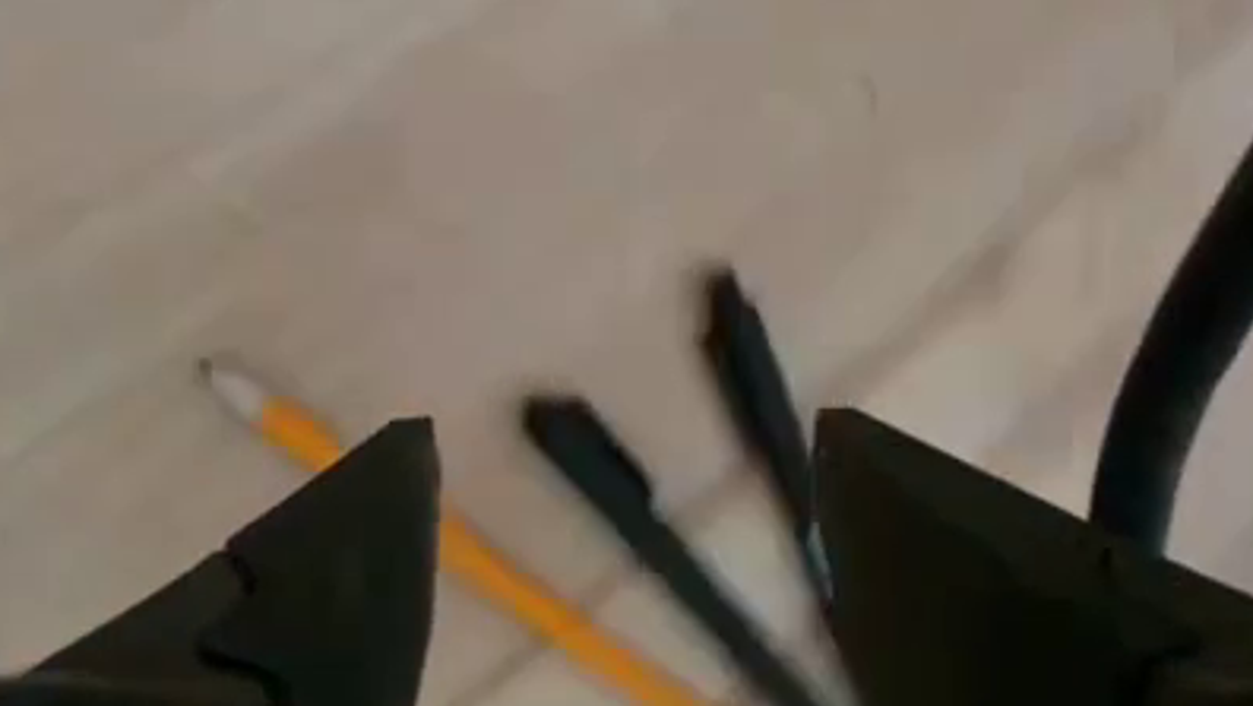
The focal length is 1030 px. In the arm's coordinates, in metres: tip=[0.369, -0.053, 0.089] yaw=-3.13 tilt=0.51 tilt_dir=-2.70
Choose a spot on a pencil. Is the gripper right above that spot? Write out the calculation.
Pencil: at (280, 419)
Where the gripper would land: (353, 307)
Gap right in the picture ≈ -0.015 m
Gap up in the picture ≈ -0.019 m
Picture right, in the arm's axes = (cos(yaw), sin(yaw)) = (cos(-3.13), sin(-3.13)) = (-1.000, -0.012)
Picture up, in the arm's axes = (-sin(yaw), cos(yaw)) = (0.012, -1.000)
Move = gap right × picture right + gap up × picture up = -0.015 × (-1.000, -0.012) + (-0.019) × (0.012, -1.000) = (0.015, 0.019) m
New position = tip + move = (0.369, -0.053) + (0.015, 0.019) = (0.384, -0.034) m
Distance to move = √(0.015² + 0.019²) = 0.024 m
Lined up (within 0.02 m)? 0.024 ≥ 0.02, so no
